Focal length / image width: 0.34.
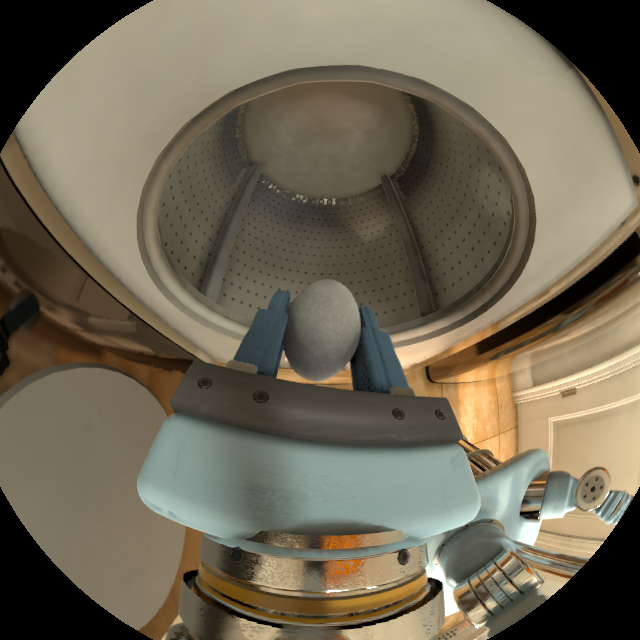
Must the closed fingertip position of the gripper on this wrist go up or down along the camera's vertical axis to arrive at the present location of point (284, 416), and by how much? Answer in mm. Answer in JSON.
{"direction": "down", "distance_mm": 29}

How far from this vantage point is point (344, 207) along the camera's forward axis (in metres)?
0.736

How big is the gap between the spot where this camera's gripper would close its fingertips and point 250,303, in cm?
38.6

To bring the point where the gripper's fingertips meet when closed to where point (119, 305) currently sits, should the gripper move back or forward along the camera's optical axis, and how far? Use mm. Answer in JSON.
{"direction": "forward", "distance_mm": 22}

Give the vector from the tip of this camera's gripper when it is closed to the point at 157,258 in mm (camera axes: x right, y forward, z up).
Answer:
(-164, 16, 59)

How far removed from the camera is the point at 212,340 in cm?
35.4

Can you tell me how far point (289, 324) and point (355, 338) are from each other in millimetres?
38

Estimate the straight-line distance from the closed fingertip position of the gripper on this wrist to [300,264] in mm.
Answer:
495

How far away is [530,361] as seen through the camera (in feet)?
1.669

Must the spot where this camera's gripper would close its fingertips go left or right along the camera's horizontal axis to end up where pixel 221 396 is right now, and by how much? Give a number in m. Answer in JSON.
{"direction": "left", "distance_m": 0.029}

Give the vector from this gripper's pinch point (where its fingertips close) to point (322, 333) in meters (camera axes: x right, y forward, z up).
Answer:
(0.000, -0.044, -0.010)

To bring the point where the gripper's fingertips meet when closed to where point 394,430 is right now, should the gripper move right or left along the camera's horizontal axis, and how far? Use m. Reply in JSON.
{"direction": "right", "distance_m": 0.021}

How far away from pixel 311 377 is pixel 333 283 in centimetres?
5.7

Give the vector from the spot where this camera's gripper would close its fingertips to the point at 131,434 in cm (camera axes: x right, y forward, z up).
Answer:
(-23.5, 1.6, -14.5)

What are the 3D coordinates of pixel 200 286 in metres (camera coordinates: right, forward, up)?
(-0.242, 0.392, 0.068)

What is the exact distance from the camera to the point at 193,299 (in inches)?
10.27

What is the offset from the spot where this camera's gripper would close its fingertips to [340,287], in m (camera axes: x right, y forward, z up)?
(0.011, -0.026, 0.016)

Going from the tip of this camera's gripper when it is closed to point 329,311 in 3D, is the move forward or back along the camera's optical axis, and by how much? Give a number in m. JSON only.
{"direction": "back", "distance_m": 0.041}

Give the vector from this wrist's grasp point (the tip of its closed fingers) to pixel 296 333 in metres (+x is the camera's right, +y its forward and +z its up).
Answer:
(-0.014, -0.039, -0.010)

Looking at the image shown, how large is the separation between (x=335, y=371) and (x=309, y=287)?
52mm
